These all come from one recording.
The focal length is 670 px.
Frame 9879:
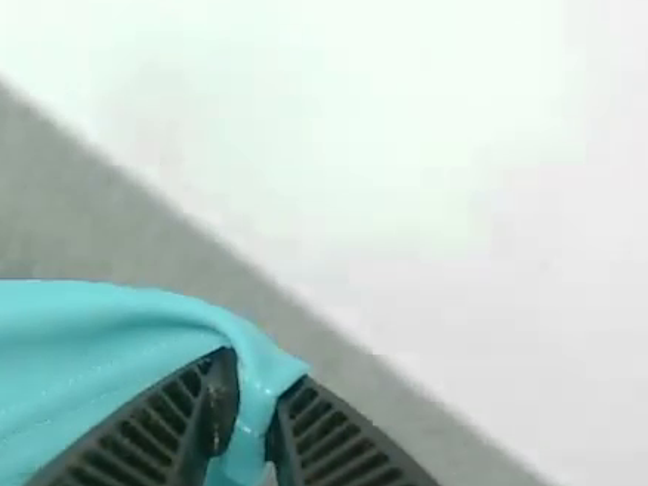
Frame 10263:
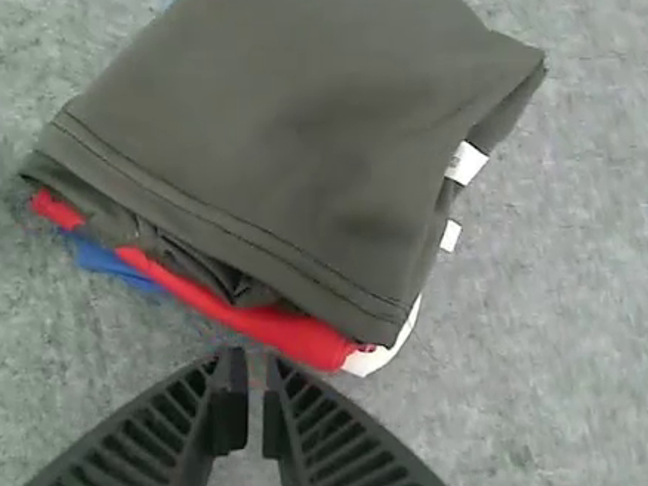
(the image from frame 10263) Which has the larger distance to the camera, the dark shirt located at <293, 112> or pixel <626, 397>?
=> pixel <626, 397>
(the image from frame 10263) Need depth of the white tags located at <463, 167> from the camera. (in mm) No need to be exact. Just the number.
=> 269
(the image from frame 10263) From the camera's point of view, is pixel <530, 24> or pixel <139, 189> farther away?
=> pixel <530, 24>
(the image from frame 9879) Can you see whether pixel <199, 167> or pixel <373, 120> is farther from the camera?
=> pixel <199, 167>
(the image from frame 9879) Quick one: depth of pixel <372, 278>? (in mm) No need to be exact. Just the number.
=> 476
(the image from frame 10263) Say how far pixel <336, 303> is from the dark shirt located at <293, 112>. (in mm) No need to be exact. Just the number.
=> 77
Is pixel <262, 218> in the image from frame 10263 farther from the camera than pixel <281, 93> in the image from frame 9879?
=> Nope.
